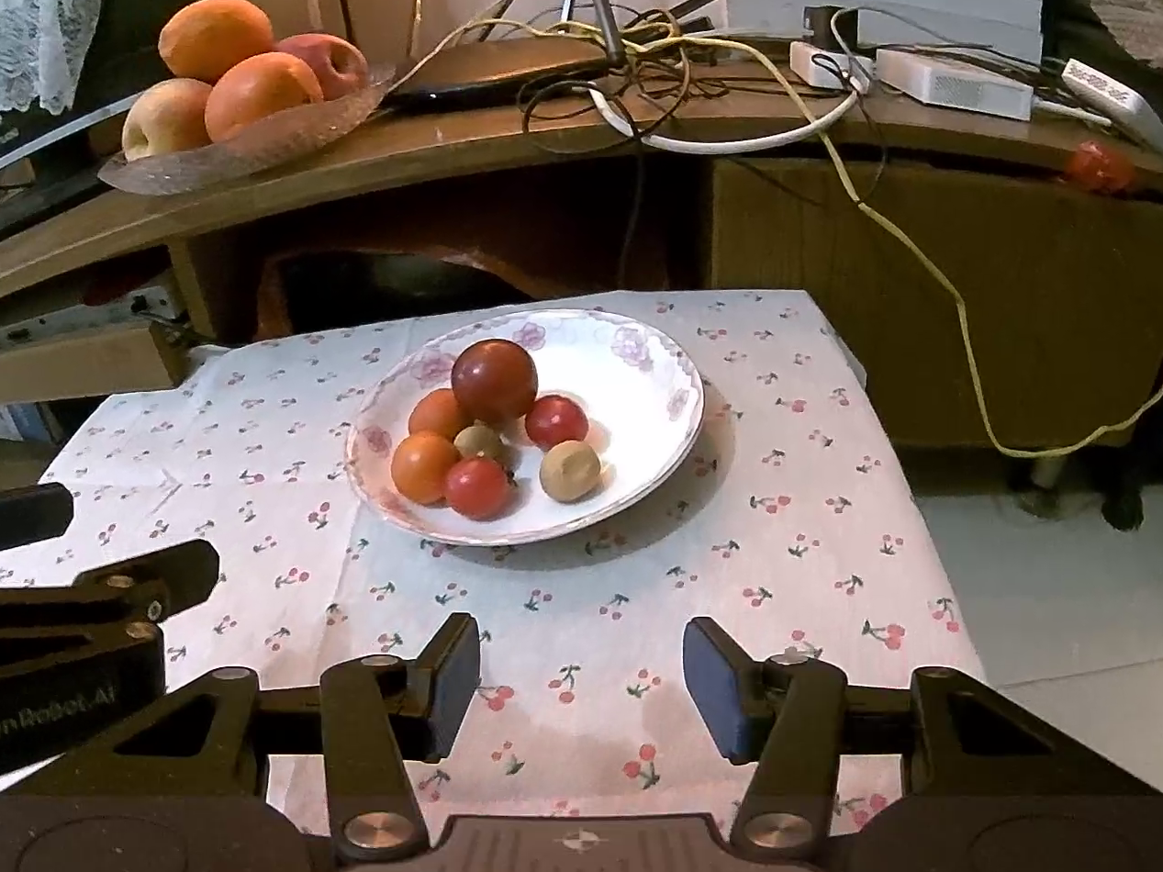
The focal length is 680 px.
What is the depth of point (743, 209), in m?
0.427
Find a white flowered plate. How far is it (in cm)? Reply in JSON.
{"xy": [637, 388], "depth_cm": 36.7}
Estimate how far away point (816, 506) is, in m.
0.305
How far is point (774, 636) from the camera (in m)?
0.255
